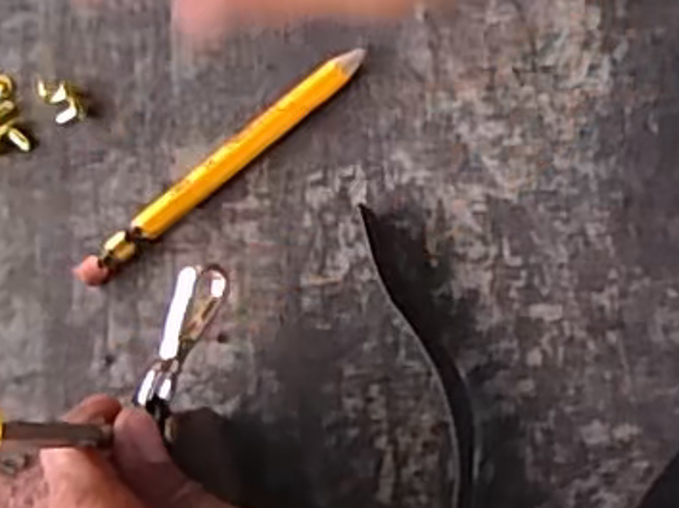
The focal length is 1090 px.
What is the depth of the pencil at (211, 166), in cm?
37.6
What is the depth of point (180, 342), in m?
0.330
